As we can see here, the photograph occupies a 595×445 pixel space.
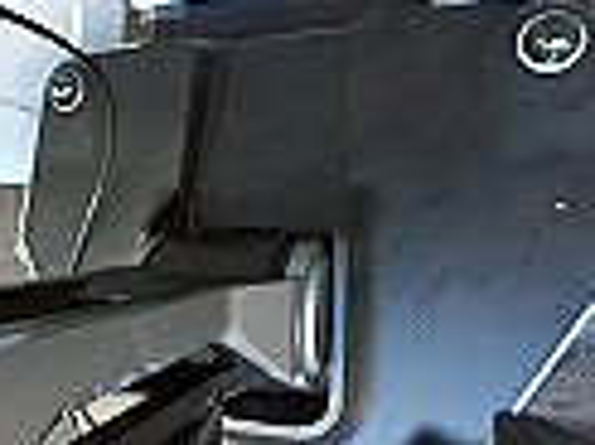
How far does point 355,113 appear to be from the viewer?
0.430 metres

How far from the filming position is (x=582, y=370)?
0.572 meters

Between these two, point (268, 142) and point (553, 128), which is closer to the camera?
point (553, 128)

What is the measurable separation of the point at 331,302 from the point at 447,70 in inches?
9.78

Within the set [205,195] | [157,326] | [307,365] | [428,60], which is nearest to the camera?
[157,326]

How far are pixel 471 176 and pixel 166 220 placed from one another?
319 mm

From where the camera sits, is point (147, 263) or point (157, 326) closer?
point (157, 326)

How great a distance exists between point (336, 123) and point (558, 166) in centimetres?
21.9

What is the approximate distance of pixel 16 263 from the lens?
0.933 metres

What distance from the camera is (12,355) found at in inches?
5.01

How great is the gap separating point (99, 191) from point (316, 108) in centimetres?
27.9

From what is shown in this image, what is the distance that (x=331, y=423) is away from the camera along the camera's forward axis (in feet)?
1.224

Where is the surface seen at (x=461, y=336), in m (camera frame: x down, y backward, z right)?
(0.100, -0.371, 0.145)

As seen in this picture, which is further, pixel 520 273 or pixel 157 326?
pixel 520 273

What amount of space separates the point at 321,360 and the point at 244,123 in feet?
0.956

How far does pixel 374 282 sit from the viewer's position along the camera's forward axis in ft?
1.306

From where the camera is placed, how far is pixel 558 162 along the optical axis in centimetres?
36.9

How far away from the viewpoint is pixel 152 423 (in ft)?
0.667

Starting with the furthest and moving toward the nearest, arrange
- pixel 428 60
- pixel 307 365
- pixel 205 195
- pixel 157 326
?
pixel 205 195 → pixel 428 60 → pixel 307 365 → pixel 157 326

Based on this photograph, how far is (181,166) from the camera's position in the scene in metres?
0.481

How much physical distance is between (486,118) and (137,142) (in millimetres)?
383

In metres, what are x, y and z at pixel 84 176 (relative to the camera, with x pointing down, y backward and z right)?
(-0.057, -0.521, -0.264)

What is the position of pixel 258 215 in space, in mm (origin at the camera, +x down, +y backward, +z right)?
(-8, -469, -43)
